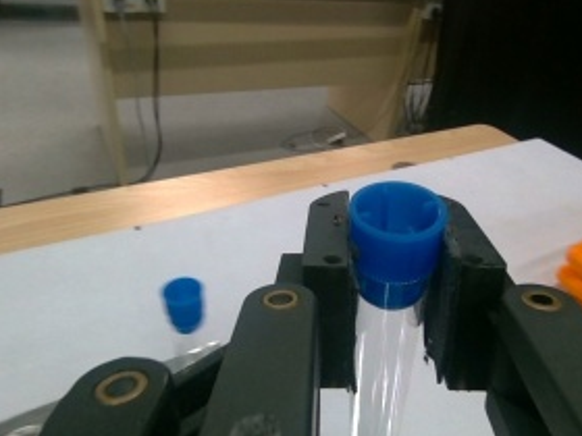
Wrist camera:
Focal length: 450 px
[request] I want to know how far pixel <19, 341> is from the camera.
[reply] 0.31 meters
[request] In this picture, how far from the camera is pixel <34, 1>?
[reply] 3.86 meters
[request] If you measured from the camera, would pixel <400, 50> or pixel <564, 270> be closer?
[reply] Pixel <564, 270>
[request] How far back from the lens is pixel <329, 67>?
[reply] 1.81 meters
[request] Estimate the camera's range to pixel <250, 7>.
[reply] 1.54 meters
